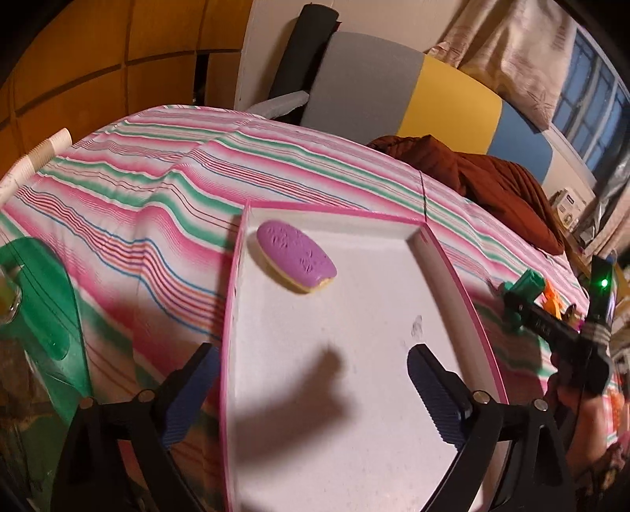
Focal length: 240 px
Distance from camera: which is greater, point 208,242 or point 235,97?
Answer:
point 235,97
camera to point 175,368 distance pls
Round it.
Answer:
13 centimetres
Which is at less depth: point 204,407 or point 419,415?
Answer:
point 204,407
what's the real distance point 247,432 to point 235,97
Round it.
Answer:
150 centimetres
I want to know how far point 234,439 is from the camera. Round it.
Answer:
11 centimetres
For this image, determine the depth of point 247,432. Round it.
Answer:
11 centimetres
